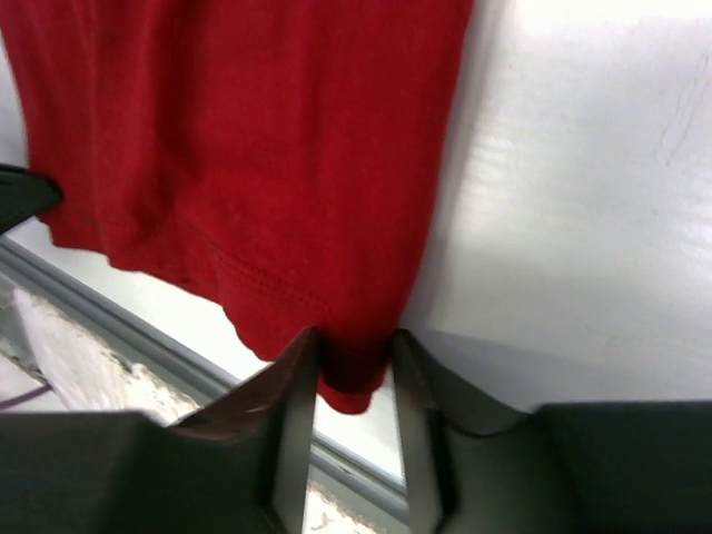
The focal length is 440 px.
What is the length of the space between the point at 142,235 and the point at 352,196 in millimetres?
106

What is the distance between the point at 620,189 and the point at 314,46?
84 millimetres

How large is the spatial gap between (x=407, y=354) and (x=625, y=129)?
0.074 meters

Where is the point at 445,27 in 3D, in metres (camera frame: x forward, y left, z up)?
(0.099, -0.020, 0.056)

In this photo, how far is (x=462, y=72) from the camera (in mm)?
105

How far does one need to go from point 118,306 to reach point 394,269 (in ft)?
0.661

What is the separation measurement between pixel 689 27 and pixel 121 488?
11.2 cm

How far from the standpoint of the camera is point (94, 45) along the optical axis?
0.156m

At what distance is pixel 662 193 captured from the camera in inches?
3.68

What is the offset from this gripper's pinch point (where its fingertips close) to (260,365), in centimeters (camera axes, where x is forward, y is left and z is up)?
(5.4, 4.2, -2.0)

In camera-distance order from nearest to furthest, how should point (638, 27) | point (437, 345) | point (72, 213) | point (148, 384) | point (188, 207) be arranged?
point (638, 27) → point (437, 345) → point (188, 207) → point (72, 213) → point (148, 384)

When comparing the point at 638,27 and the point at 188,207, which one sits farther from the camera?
the point at 188,207

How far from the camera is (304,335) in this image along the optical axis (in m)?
0.139

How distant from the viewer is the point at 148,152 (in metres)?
0.158

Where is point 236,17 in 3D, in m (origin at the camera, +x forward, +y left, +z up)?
(0.129, 0.036, 0.075)

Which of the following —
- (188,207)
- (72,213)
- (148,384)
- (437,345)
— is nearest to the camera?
(437,345)

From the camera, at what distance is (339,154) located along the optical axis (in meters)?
0.124

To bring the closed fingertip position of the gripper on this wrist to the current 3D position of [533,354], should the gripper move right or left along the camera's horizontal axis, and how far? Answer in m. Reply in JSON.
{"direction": "right", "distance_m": 0.052}

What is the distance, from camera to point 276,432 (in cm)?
7.4

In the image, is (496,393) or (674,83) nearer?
(674,83)

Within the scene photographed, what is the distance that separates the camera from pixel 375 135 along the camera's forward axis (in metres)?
0.117

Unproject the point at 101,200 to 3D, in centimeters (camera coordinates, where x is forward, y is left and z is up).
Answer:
(18.1, 10.5, 2.9)

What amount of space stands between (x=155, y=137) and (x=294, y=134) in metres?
0.058

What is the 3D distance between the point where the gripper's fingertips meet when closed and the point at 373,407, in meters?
0.038

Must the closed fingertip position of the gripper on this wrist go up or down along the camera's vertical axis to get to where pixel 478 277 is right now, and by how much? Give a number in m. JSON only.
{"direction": "up", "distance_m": 0.022}

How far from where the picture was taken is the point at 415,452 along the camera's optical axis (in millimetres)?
99

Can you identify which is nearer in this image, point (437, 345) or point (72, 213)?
point (437, 345)
